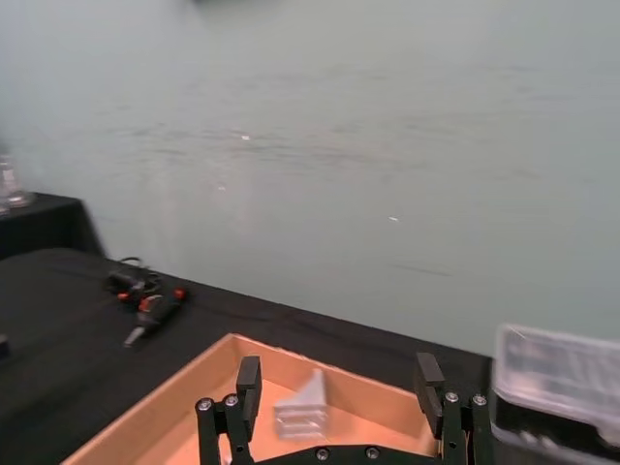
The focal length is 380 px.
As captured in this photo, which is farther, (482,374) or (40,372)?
(40,372)

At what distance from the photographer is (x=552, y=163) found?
1.742 feet

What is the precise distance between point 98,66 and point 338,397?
40.04 inches

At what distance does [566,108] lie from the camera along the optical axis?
0.50m

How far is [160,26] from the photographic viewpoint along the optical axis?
814 millimetres

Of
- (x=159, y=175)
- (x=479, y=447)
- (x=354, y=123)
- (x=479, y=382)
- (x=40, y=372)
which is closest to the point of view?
(x=479, y=447)

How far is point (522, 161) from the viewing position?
21.62 inches

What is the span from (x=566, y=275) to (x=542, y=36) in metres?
0.34

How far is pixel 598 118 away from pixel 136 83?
92.0 centimetres

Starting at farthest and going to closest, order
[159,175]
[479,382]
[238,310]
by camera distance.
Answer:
[159,175] → [238,310] → [479,382]

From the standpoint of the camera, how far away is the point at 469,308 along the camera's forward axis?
2.181ft

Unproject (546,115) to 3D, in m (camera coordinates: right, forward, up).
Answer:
(0.325, 0.517, 0.161)

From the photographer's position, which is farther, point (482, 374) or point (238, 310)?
point (238, 310)

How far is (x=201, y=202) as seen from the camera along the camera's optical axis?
93.0 centimetres

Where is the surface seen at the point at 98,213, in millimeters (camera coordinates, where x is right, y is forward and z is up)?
(-661, 1189, 62)

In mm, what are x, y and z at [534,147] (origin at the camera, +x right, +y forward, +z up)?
(319, 536, 121)

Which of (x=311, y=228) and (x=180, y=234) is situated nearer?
(x=311, y=228)

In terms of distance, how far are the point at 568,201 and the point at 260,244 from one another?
0.59 metres

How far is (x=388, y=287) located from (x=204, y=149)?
0.51m

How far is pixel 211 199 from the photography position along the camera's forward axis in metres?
0.91

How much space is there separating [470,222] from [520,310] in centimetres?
16.8

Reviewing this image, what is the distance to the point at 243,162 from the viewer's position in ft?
2.69

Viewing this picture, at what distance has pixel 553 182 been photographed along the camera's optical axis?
53.8 cm
